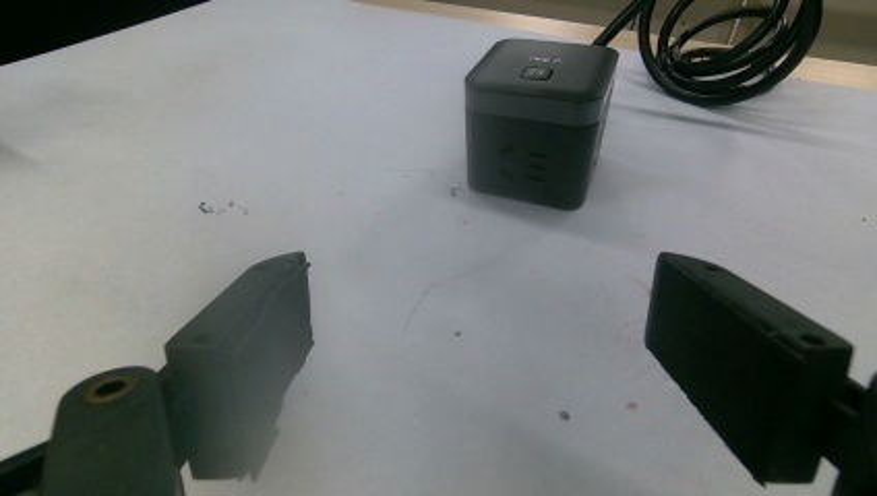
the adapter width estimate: 6 cm
